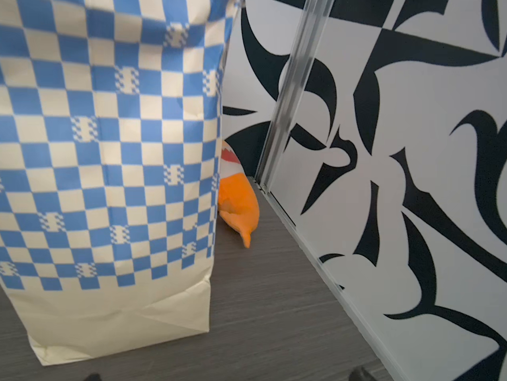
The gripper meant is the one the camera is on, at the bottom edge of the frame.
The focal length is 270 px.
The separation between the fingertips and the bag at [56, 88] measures 0.14 m.
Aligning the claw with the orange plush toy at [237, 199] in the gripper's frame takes 0.01 m right and 0.06 m down.
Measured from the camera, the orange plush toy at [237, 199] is 0.42 m away.
